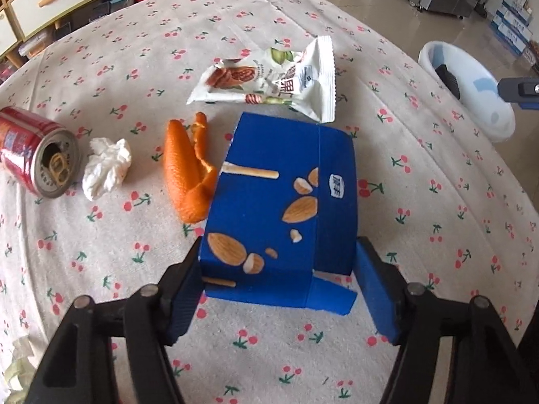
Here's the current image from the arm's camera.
Q: Which direction, as seen by the camera, would carry the orange peel toward the white snack wrapper rather than away from it: right or left?
A: Right
Q: A lid slides in horizontally and hides the orange peel only after hiding the white snack wrapper. From which side of the image does it enter: left or right?
A: Right
Q: To fill a windowsill from end to end, which would you need a greater number of, the crumpled tissue or the blue snack box near (283, 199)?
A: The crumpled tissue
